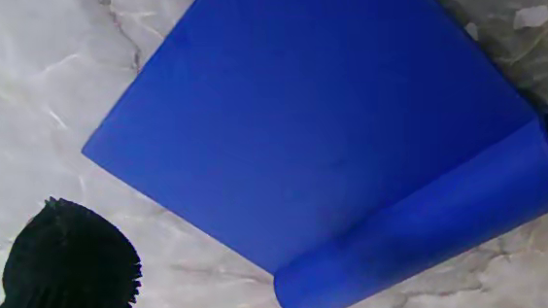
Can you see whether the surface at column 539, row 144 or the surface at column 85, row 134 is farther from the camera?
surface at column 85, row 134
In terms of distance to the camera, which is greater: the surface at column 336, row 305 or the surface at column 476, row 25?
surface at column 336, row 305
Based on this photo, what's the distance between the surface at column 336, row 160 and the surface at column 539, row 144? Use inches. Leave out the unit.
2
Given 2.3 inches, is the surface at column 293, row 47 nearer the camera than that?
Nope
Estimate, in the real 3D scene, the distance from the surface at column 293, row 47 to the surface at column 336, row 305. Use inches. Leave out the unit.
4
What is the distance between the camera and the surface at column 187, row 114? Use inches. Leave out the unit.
6
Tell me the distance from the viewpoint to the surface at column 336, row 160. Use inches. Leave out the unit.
6
